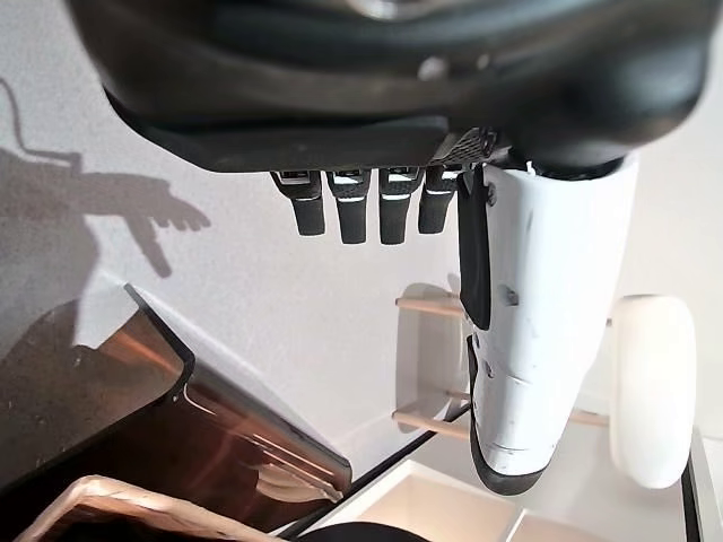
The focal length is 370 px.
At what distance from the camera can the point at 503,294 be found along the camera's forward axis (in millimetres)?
74

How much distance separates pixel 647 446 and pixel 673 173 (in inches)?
34.70

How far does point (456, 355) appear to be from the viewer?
1.35 metres

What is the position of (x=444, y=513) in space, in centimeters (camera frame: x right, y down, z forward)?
(17.3, 58.3, 88.0)

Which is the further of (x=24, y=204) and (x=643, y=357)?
(x=643, y=357)

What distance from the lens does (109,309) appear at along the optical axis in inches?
20.72

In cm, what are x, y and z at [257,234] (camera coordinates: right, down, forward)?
(-21.9, -6.6, 69.6)

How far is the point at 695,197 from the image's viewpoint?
46.04 inches

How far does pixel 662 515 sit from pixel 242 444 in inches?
37.44

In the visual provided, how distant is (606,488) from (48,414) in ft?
3.68

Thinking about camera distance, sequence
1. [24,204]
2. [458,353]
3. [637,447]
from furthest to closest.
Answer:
[458,353], [637,447], [24,204]

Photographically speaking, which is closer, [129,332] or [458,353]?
[129,332]

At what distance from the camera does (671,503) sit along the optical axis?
828mm

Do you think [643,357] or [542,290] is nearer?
[542,290]

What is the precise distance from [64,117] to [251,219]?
0.29 metres

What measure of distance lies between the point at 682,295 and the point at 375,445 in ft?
3.58

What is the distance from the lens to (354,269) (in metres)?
0.91

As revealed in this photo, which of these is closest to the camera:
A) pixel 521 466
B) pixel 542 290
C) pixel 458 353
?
pixel 542 290

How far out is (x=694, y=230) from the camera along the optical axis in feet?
3.84

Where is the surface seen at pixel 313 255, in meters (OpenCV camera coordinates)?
(-0.129, -0.029, 0.806)

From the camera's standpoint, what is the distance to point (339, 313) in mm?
875

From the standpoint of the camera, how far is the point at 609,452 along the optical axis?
100.5 cm

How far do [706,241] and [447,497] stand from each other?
3.638ft
